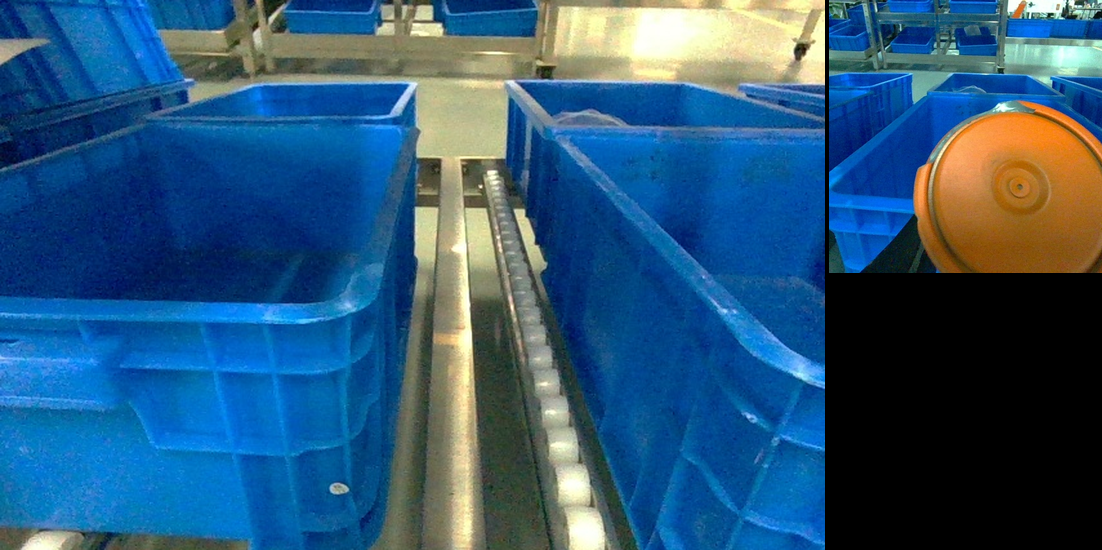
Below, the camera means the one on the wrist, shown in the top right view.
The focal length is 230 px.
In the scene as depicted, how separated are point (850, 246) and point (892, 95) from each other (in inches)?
26.80

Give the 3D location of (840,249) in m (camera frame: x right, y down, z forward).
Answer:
(-0.111, 0.101, 0.200)

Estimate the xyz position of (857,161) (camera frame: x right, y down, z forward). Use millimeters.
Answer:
(-109, 26, 230)

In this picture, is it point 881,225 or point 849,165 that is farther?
point 849,165

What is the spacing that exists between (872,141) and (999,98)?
36.1cm

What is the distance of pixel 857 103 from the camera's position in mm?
531

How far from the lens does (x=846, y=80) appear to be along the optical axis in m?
1.033

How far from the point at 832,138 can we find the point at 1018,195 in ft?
1.515

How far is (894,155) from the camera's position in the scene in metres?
0.324

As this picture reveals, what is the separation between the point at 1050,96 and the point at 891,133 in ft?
1.338

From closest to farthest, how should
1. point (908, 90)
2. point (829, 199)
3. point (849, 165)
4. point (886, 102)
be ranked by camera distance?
1. point (829, 199)
2. point (849, 165)
3. point (886, 102)
4. point (908, 90)

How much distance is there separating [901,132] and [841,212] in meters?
0.186

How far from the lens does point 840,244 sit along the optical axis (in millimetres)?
196

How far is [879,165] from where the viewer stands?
0.274 m

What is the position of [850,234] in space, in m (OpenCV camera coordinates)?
(-0.094, 0.081, 0.186)

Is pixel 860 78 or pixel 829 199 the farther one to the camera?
pixel 860 78

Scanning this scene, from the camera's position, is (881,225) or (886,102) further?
(886,102)

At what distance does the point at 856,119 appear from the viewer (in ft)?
1.741

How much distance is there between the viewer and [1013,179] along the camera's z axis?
71 millimetres

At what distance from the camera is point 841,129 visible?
1.543 ft

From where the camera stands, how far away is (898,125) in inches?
13.45

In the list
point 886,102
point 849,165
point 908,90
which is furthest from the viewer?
point 908,90

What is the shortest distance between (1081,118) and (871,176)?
0.375 meters
